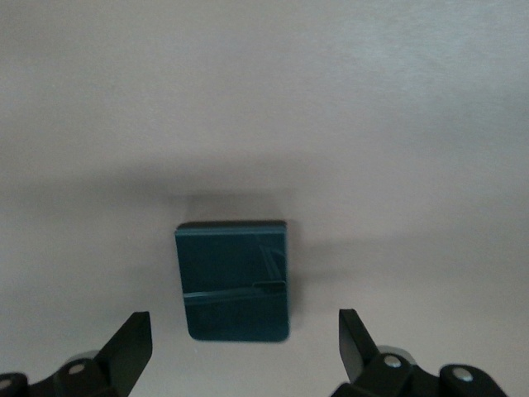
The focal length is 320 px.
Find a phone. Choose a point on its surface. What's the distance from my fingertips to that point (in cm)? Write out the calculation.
Where the fingertips would meet: pixel (245, 316), depth ≈ 16.4 cm
Phone: pixel (235, 279), depth ≈ 20.5 cm
Ahead = object depth − fingertip depth = 20.5 − 16.4 = 4.1 cm
Right of the fingertips ≈ -0.9 cm
Down from the fingertips ≈ -0.8 cm
Straight-line distance = √(ahead² + right² + down²) = √(4.1² + (-0.9)² + (-0.8)²) = 4.3 cm
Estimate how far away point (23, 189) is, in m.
0.23
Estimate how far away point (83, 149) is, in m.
0.21
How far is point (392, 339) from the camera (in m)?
0.22
